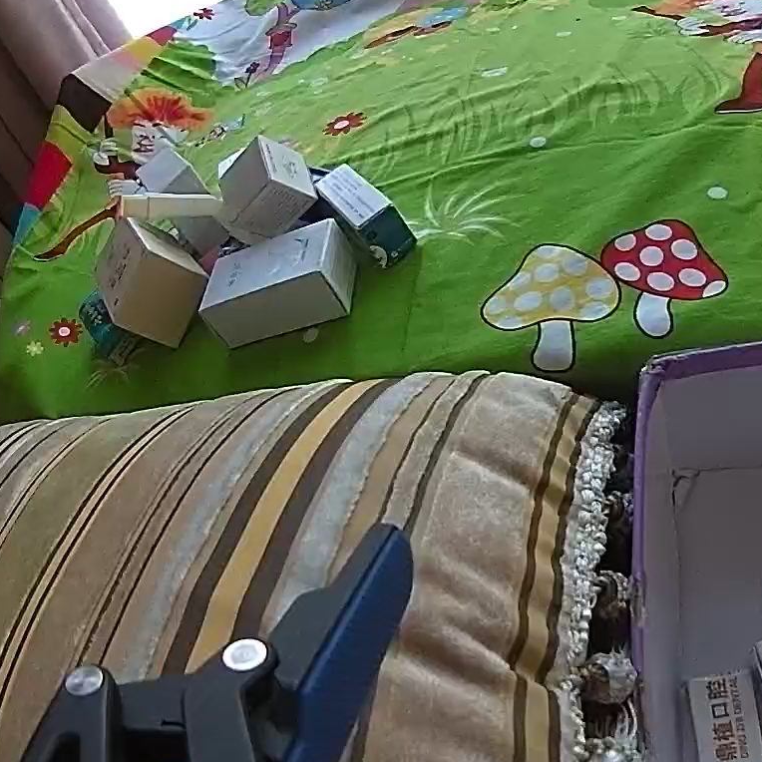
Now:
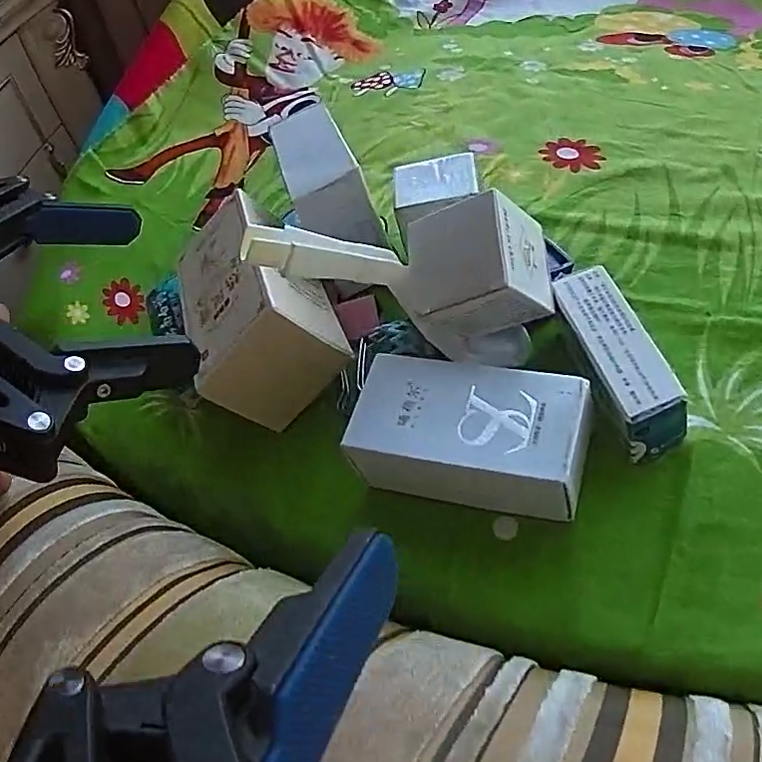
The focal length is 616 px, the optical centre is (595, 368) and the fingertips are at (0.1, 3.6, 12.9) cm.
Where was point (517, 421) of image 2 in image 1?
[293, 254]
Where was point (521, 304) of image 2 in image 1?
[288, 194]
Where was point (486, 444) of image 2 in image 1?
[276, 272]
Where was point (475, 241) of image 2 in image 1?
[252, 167]
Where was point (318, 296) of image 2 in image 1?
[177, 243]
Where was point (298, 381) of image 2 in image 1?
[177, 305]
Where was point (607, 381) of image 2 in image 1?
[347, 217]
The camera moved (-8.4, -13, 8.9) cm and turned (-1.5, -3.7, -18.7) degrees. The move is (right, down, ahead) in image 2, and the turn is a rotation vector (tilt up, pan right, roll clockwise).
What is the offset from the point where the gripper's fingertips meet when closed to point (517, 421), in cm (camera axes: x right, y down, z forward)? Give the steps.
Same point in image 1: (293, 254)
Lens distortion: too large to triangulate
Depth by eye ≈ 20.7 cm
Right of the camera = (x − centre x) × depth ÷ focal length = (517 − 595) × 20.7 ÷ 616 = -2.6 cm
Down from the camera = (y − centre y) × depth ÷ focal length = (421 − 368) × 20.7 ÷ 616 = 1.8 cm
Offset = (right, down, depth) − fingertips = (-2.6, 1.8, 20.7) − (0.1, 3.6, 12.9) = (-2.7, -1.8, 7.8) cm
Would the fingertips close on that exact spot? no
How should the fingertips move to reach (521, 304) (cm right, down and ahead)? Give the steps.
Same point in image 1: (288, 194)
Lens distortion: too large to triangulate
Depth by eye ≈ 22.1 cm
Right of the camera = (x − centre x) × depth ÷ focal length = (521 − 595) × 22.1 ÷ 616 = -2.7 cm
Down from the camera = (y − centre y) × depth ÷ focal length = (304 − 368) × 22.1 ÷ 616 = -2.3 cm
Offset = (right, down, depth) − fingertips = (-2.7, -2.3, 22.1) − (0.1, 3.6, 12.9) = (-2.8, -5.9, 9.2) cm
Would the fingertips close on that exact spot? no
